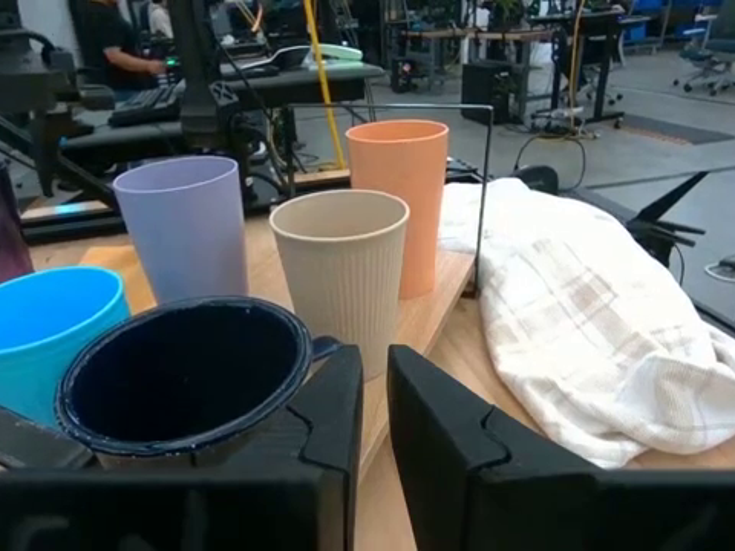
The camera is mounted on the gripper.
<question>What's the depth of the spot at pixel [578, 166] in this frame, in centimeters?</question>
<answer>341.8 cm</answer>
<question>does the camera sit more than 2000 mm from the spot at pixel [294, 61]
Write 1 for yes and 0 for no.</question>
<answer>0</answer>
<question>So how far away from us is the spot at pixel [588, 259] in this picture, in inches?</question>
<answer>17.0 in</answer>
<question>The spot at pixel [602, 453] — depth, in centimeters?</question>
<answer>30.9 cm</answer>
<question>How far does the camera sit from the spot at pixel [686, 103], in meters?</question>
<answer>4.925 m</answer>
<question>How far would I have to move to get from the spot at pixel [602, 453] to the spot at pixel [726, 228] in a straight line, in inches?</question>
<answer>116.7 in</answer>
